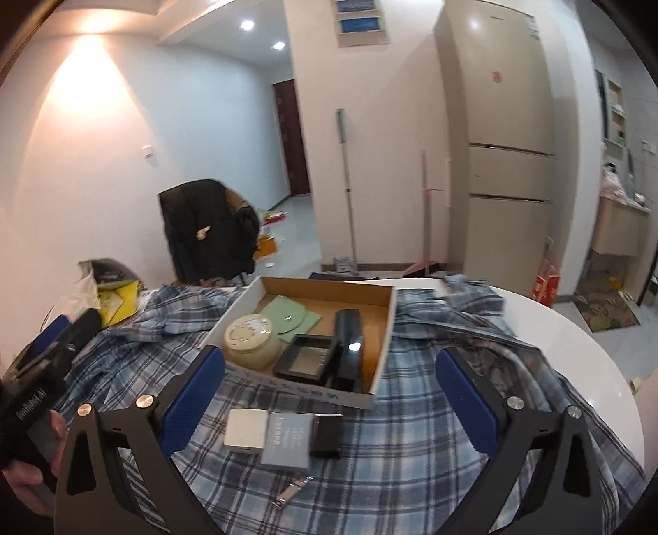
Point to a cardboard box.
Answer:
[382, 329]

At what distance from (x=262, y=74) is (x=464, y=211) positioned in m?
3.987

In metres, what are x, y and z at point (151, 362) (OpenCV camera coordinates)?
(-0.304, 0.151, 0.340)

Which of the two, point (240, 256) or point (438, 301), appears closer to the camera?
point (438, 301)

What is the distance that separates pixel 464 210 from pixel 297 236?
76.05 inches

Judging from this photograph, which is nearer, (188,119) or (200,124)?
(188,119)

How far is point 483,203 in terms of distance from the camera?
1038 mm

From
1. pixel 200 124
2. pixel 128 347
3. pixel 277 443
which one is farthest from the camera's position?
pixel 200 124

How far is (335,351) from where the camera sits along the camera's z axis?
29.9cm

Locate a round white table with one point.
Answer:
(575, 354)

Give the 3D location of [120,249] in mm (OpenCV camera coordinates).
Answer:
(-1519, -189, 1382)

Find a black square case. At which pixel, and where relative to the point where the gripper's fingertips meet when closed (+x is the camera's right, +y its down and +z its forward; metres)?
(306, 362), offset (-0.029, 0.080, 0.192)

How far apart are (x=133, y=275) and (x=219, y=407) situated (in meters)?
0.501

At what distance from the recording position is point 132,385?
291 mm

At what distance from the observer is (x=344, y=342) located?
32.9 centimetres

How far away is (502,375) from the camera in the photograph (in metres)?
0.243

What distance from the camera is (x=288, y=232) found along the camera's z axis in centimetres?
289.9

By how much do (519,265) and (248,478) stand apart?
1.529 m

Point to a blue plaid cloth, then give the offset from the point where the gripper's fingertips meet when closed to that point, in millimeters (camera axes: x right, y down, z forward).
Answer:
[431,453], offset (103, 143, 63)

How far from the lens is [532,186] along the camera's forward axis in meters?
0.898

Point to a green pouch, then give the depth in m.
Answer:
(290, 317), 0.394 m

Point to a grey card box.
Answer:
[286, 440]

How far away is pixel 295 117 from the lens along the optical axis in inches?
145.72
